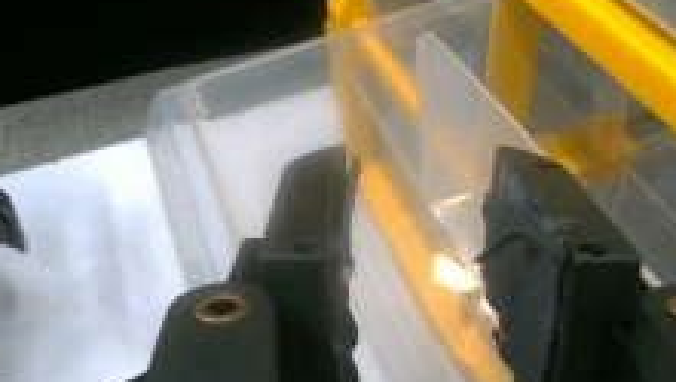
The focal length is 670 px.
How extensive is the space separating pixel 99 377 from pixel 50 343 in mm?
37

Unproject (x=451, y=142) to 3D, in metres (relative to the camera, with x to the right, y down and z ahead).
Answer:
(0.033, -0.014, 0.190)

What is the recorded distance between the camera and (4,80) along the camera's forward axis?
1304mm

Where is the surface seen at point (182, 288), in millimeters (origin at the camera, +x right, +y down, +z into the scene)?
(-85, 53, 367)

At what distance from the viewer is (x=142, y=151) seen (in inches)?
17.43

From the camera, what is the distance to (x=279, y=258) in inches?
3.05

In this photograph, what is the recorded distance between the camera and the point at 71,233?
399 mm

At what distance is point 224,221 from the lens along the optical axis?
0.452 ft

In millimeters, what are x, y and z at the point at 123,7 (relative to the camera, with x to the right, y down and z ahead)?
(-405, -348, 1258)

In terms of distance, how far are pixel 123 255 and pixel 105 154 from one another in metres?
0.09

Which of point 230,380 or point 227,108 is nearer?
point 230,380

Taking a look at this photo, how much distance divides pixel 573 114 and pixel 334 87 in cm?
8.4

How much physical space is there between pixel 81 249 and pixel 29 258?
3.0 cm

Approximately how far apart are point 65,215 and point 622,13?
0.35 meters

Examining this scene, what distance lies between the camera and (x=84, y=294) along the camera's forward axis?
0.37 m

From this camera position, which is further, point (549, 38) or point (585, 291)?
point (549, 38)

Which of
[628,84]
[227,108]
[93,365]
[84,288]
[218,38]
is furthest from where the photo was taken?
[218,38]

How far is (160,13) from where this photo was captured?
4.232 ft

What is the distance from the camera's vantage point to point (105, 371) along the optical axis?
0.34 m

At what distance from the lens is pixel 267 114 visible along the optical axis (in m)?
0.18

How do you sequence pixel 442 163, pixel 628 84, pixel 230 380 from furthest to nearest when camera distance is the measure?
pixel 442 163
pixel 628 84
pixel 230 380

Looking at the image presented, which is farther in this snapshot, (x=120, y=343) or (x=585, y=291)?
(x=120, y=343)

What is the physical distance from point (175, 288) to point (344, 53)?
0.746ft
